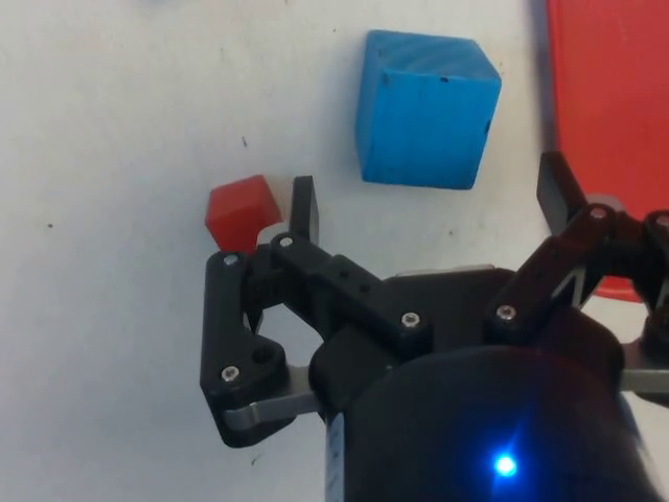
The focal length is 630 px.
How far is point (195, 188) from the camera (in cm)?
32.8
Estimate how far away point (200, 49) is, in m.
0.29
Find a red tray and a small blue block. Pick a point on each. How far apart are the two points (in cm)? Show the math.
Red tray: at (609, 44), depth ≈ 29.1 cm
Small blue block: at (429, 88), depth ≈ 24.8 cm
Gap in the image plane ≈ 9.3 cm
Depth gap = 29.1 − 24.8 = 4.3 cm
Distance = √(gap in the image plane² + depth gap²) = √(9.3² + 4.3²) = 10.2 cm
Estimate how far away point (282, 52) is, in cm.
28.8
